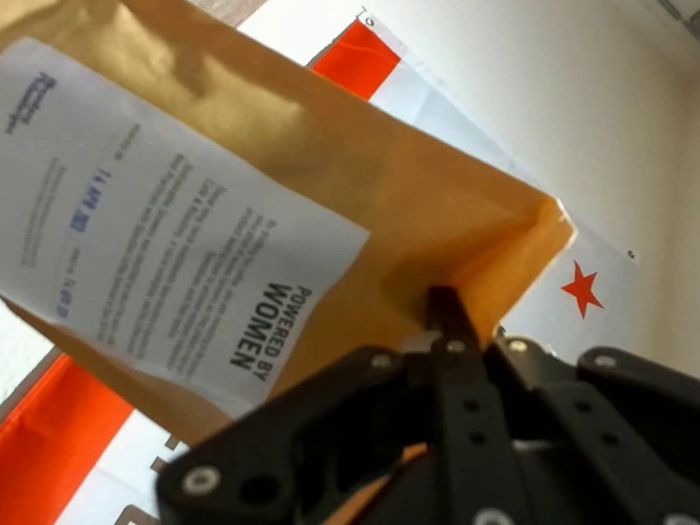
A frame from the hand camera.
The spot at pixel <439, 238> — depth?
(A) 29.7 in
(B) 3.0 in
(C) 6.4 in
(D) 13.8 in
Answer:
(C)
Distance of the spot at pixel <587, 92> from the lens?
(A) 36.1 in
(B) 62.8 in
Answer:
(B)
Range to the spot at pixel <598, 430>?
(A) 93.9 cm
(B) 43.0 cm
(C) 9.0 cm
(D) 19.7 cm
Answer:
(C)
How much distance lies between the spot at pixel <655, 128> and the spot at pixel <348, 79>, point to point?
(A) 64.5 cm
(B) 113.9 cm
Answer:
(B)
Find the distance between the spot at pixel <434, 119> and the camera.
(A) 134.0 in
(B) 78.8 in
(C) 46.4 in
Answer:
(C)
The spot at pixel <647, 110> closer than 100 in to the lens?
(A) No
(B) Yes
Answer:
(B)
